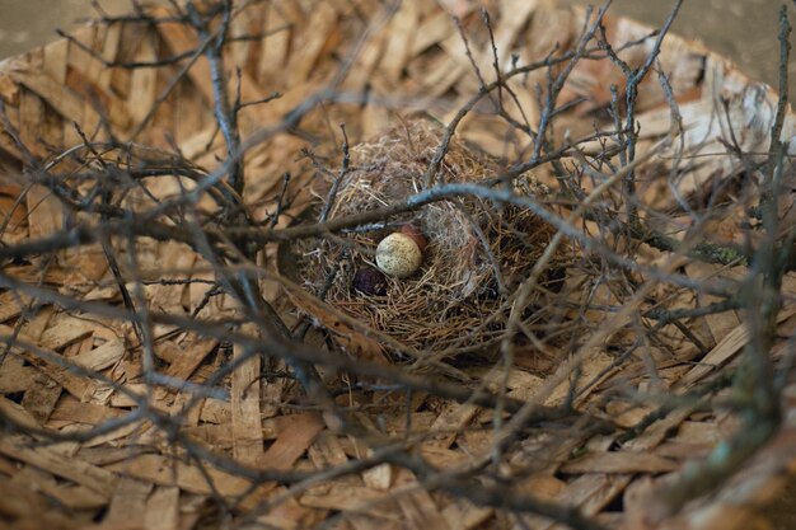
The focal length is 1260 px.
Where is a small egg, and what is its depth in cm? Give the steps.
Pixel: (398, 256)
Endpoints: (379, 245), (420, 265)
Apparent size = √((420 - 379)² + (265 - 245)²) = 46 px
True size ≈ 2.0 cm
Depth = focal length × true size / apparent size = 1260 × 2.0 / 46 = 54.8 cm
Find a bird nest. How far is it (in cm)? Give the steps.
Pixel: (450, 253)
Endpoints: (321, 205), (549, 294)
Apparent size = √((549 - 321)² + (294 - 205)²) = 245 px
True size ≈ 11.0 cm
Depth = focal length × true size / apparent size = 1260 × 11.0 / 245 = 56.6 cm
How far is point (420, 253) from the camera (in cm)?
56.9
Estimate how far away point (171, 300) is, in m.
0.61
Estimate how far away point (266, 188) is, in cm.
68.4
